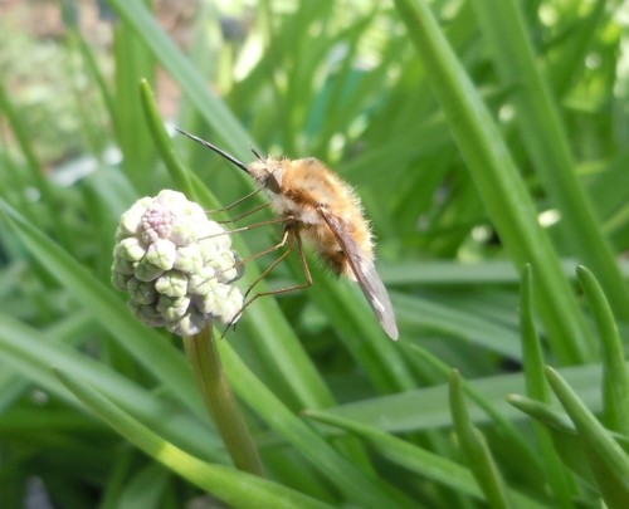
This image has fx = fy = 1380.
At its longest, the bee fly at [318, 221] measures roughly 2.1 centimeters.
